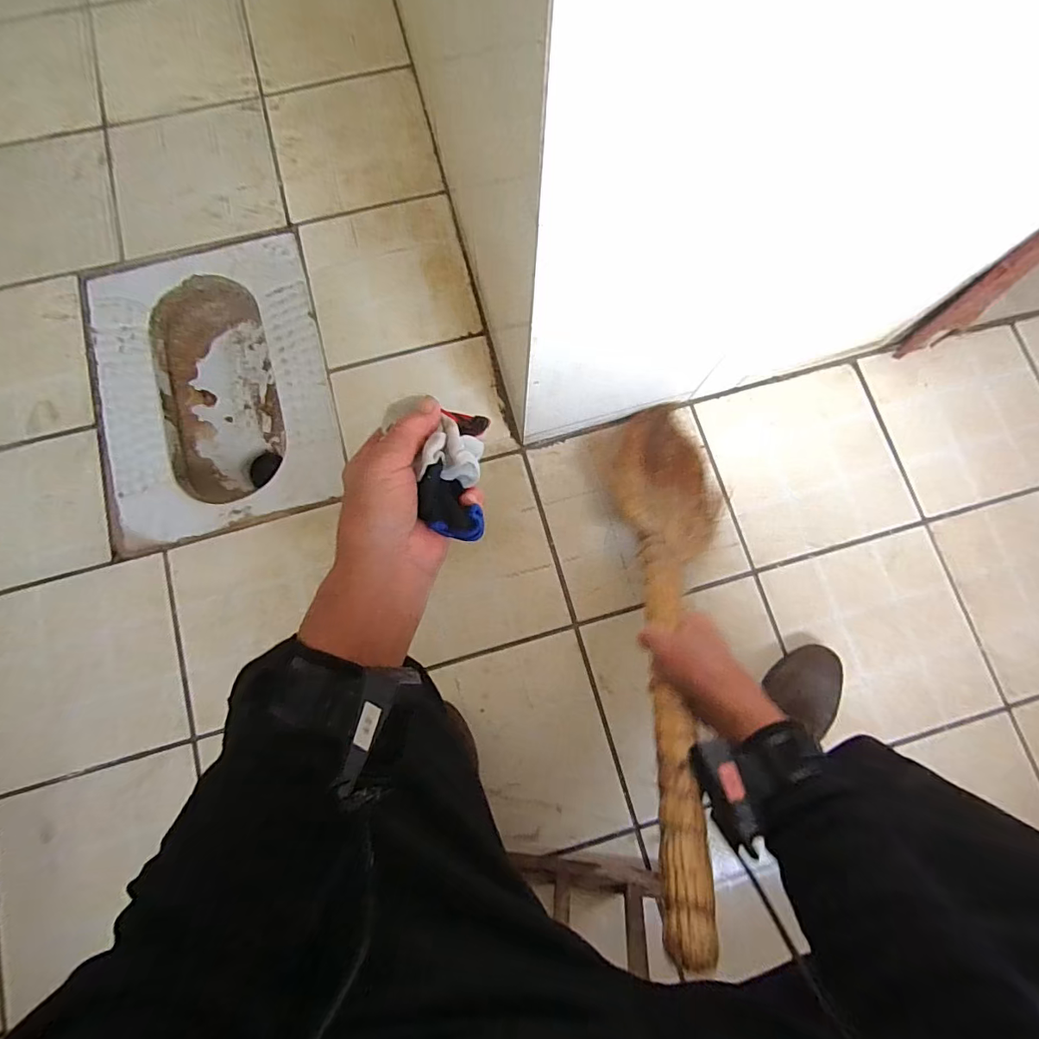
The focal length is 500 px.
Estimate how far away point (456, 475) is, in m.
0.336
